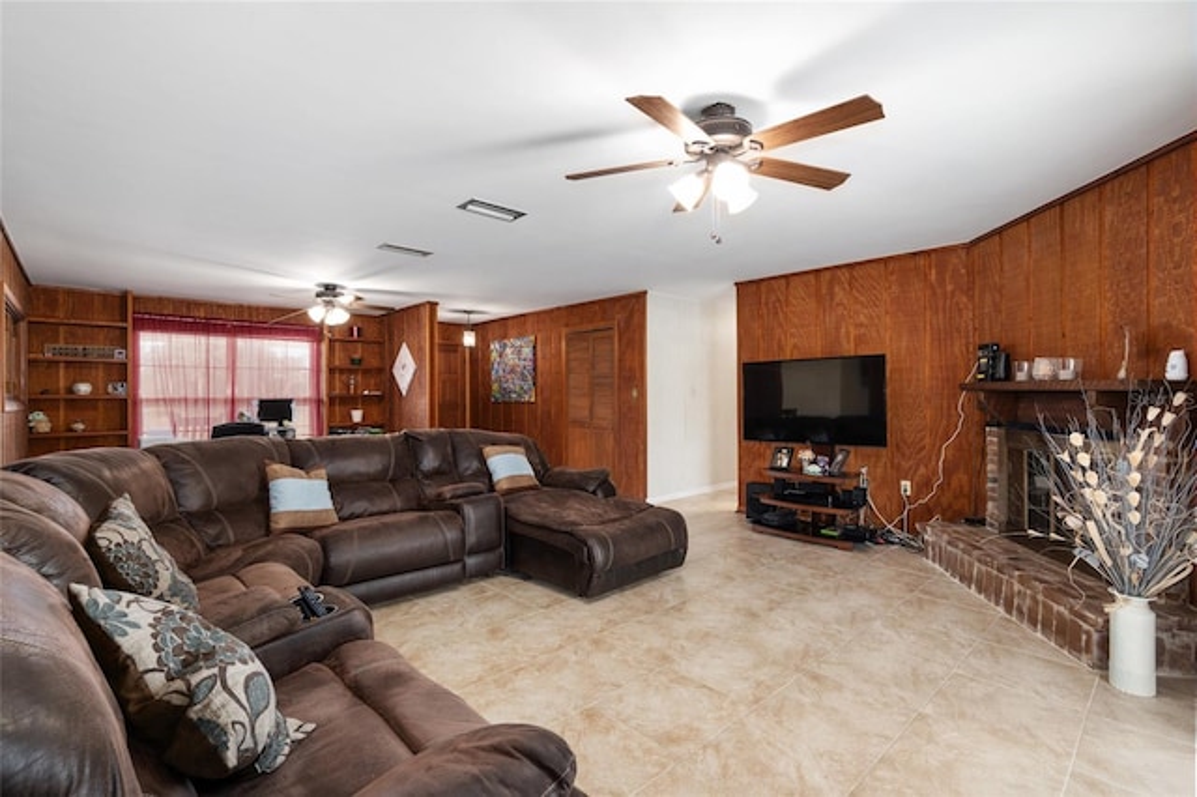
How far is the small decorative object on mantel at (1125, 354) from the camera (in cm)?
304.7
